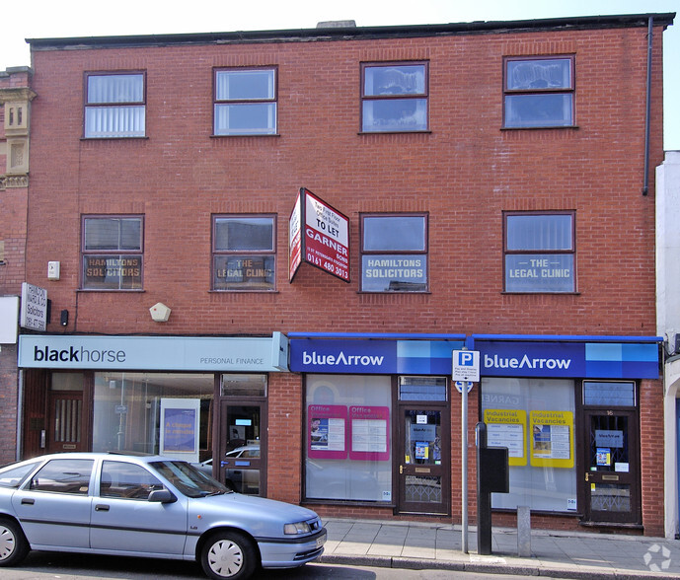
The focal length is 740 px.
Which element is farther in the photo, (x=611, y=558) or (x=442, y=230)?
(x=442, y=230)

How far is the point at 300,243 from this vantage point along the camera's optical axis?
39.1 feet

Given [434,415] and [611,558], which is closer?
[611,558]

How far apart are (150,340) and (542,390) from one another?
7.02m

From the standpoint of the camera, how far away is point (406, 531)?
39.5ft

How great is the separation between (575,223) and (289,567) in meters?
7.83

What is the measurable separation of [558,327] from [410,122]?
15.0 feet

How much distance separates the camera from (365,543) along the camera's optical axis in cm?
1102

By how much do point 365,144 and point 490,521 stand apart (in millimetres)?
6918

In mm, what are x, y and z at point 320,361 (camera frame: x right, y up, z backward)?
(-348, -1260, -13102)

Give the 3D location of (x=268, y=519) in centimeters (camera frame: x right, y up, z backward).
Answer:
(-82, -266, -863)

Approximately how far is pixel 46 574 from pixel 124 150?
804cm

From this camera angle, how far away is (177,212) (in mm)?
13867

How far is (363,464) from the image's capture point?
43.1 feet

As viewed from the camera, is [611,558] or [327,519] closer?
[611,558]

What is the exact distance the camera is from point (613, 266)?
12.9 m

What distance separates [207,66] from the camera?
46.2 feet

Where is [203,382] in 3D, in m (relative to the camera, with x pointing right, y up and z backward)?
(-2.50, -1.69, -13.64)

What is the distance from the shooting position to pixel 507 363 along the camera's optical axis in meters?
12.7

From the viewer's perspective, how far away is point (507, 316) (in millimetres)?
12977

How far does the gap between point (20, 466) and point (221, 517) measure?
2900mm
